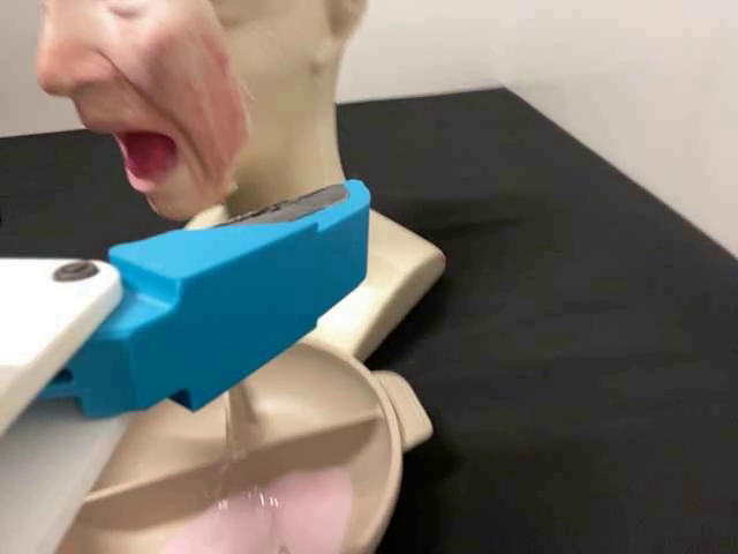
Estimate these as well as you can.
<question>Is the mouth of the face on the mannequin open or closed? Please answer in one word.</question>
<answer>Open.</answer>
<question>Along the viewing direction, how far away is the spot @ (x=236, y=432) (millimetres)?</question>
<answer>281</answer>
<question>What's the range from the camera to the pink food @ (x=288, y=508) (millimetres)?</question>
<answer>267</answer>
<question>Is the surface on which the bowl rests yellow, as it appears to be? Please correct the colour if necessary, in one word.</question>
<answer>Black.</answer>
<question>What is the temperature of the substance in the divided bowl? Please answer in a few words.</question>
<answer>Cannot be determined from the photo.</answer>
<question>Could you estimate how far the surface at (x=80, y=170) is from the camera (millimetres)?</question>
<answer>732</answer>
